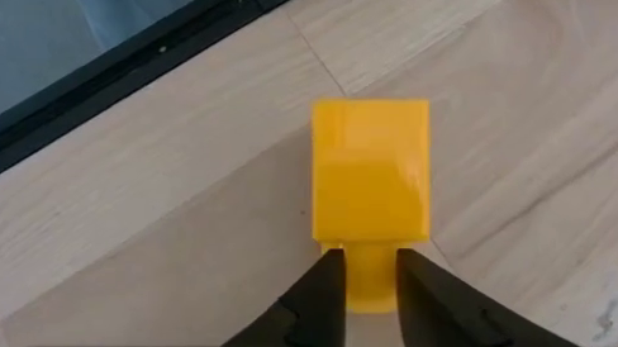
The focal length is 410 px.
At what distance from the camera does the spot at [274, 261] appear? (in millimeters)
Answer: 134
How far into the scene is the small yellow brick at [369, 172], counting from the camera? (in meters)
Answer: 0.098
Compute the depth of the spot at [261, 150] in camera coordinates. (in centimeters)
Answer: 14.3
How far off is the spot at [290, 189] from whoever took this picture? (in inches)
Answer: 5.5
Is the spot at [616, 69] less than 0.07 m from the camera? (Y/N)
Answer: N
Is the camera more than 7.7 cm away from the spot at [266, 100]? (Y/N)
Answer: Y
